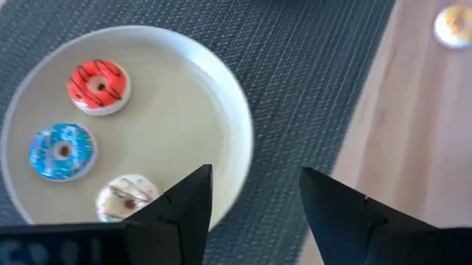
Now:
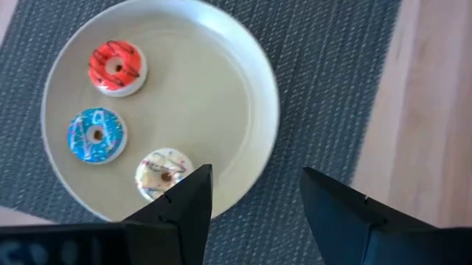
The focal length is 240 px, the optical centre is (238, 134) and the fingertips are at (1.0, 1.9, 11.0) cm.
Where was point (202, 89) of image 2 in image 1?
[181, 121]
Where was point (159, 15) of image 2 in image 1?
[151, 45]
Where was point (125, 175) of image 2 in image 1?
[86, 197]
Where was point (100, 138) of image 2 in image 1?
[66, 155]
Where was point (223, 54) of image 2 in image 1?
[206, 91]
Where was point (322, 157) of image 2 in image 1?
[286, 202]
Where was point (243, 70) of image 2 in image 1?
[222, 108]
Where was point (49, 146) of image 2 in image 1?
[6, 155]
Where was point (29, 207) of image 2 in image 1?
out of view
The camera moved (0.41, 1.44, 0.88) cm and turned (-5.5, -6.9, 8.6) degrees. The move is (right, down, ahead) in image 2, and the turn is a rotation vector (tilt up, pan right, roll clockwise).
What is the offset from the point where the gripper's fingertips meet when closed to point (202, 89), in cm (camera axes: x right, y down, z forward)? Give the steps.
Same point in image 1: (181, 121)
Lens distortion: small
With the camera's turn undone = (181, 121) rotated by (5.5, 6.9, -8.6) degrees = (207, 105)
Disparity in y = 105 − 89 = 16 px
Pixels from centre = 105 − 134 = -29 px
Depth = (focal length × move down − pixels from centre × move ahead) / disparity = (240 × 1.44 − (-29) × 0.88) / 16 = (345.6 − (-25.52)) / 16 = 371.12 / 16 = 23.2 cm
Right of the camera = (x − centre x) × depth / focal length = (202 − 238) × 23.2 / 240 = -3.5 cm
Down from the camera = (y − centre y) × depth / focal length = (89 − 134) × 23.2 / 240 = -4.3 cm
From the fingertips = (right, down, depth) − fingertips = (-3.5, -4.3, 23.2) − (1.0, 1.9, 11.0) = (-4.5, -6.2, 12.2) cm
Between the fingers? no
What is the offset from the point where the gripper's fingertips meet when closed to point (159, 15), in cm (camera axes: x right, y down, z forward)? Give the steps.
Same point in image 1: (151, 45)
Lens distortion: small
With the camera's turn undone = (151, 45) rotated by (5.5, 6.9, -8.6) degrees = (166, 34)
Disparity in y = 34 − 15 = 19 px
Pixels from centre = 34 − 134 = -100 px
Depth = (focal length × move down − pixels from centre × move ahead) / disparity = (240 × 1.44 − (-100) × 0.88) / 19 = (345.6 − (-88)) / 19 = 433.6 / 19 = 22.8 cm
Right of the camera ≈ -7.5 cm
Down from the camera ≈ -11.6 cm
From the fingertips = (right, down, depth) − fingertips = (-7.5, -11.6, 22.8) − (1.0, 1.9, 11.0) = (-8.5, -13.5, 11.8) cm
Between the fingers? no
